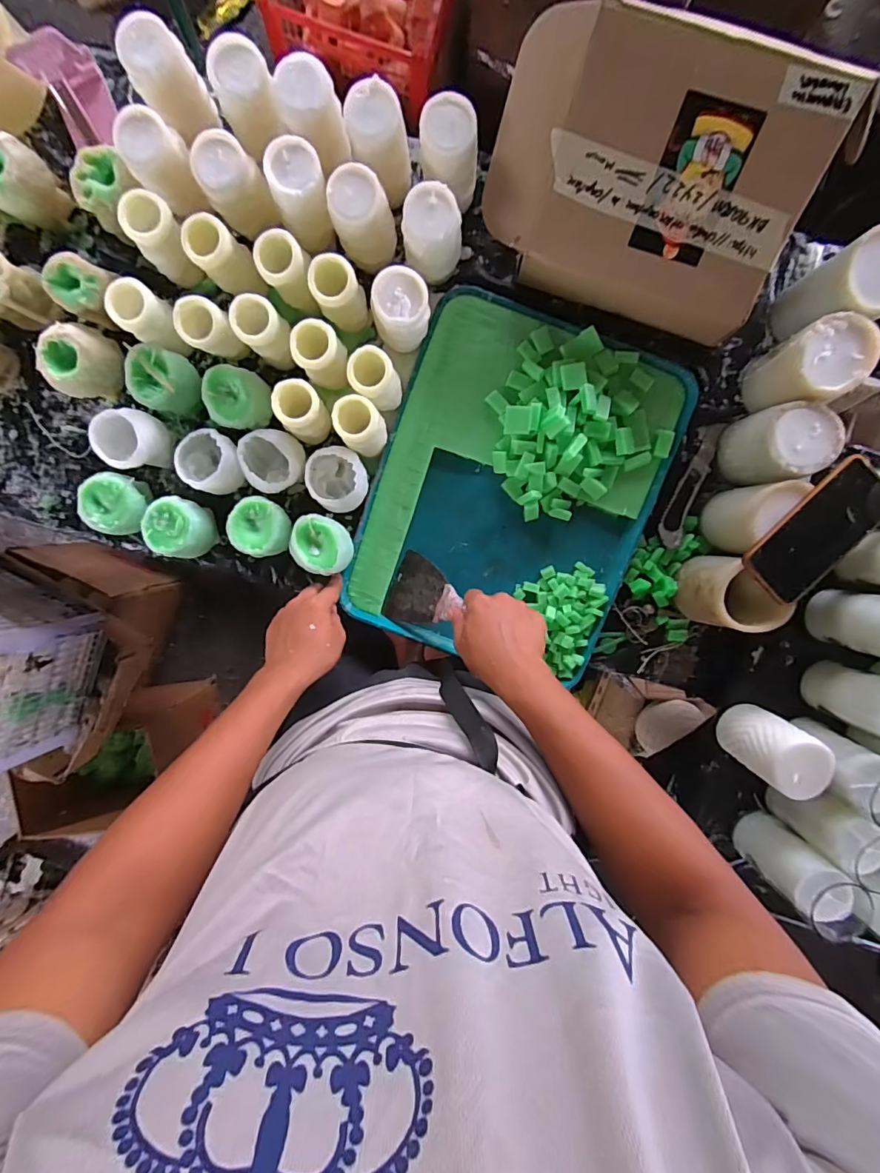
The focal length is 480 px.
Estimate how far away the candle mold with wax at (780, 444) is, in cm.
55.8
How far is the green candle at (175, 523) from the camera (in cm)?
61.1
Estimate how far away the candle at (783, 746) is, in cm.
55.7
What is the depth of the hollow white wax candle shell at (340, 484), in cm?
59.8
